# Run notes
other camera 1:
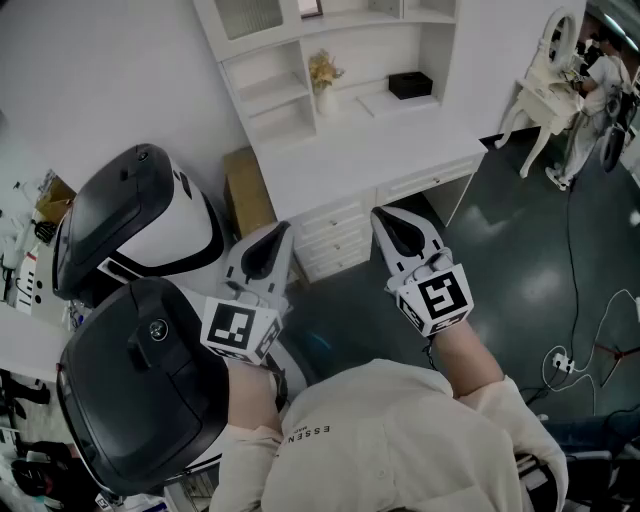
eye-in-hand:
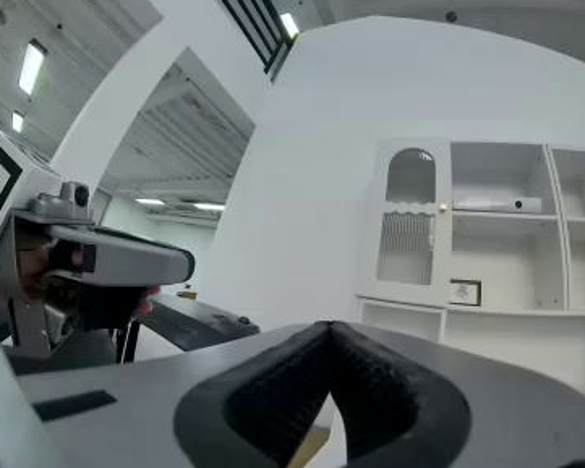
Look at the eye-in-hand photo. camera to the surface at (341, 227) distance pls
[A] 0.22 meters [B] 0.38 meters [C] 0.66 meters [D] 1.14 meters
D
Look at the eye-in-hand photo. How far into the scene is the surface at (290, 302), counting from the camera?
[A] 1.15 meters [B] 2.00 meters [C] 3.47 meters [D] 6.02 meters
A
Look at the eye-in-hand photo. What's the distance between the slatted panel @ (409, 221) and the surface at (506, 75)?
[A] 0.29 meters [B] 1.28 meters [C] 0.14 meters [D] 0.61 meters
B
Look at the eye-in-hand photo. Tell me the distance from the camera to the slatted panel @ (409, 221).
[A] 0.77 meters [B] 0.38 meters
A
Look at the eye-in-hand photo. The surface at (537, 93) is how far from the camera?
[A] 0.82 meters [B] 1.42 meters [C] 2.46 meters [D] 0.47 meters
A
